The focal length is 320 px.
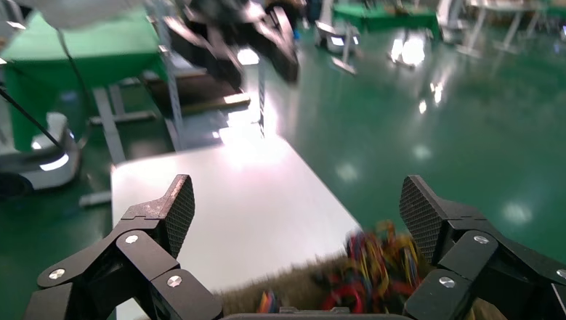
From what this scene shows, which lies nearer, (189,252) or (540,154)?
(189,252)

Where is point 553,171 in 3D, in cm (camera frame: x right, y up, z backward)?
(168.9, -7.4, -200.0)

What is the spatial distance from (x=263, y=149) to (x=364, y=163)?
119.1cm

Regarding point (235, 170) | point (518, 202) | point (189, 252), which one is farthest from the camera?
point (518, 202)

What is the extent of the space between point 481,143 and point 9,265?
9.075ft

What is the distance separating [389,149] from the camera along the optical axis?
6.938 ft

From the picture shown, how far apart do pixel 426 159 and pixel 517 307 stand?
2143mm

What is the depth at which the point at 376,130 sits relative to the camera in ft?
7.523

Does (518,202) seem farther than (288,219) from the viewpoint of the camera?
Yes

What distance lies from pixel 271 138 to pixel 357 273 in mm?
660

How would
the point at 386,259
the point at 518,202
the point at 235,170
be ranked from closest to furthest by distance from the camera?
the point at 386,259 → the point at 235,170 → the point at 518,202

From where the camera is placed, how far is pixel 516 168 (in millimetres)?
2012

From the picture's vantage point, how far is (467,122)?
2425 mm

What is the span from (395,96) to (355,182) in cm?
124.7

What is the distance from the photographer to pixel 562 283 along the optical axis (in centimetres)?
8.4

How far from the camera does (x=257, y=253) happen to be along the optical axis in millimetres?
654

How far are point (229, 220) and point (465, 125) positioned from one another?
7.466ft

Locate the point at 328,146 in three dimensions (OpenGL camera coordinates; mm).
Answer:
(298, 86, -2122)

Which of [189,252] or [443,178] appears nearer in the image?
[189,252]

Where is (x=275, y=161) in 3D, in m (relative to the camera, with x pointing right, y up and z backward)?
(-0.021, -0.005, -0.899)

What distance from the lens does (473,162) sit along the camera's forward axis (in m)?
2.050

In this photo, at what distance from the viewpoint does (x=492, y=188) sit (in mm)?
1858

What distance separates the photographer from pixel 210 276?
24.09 inches
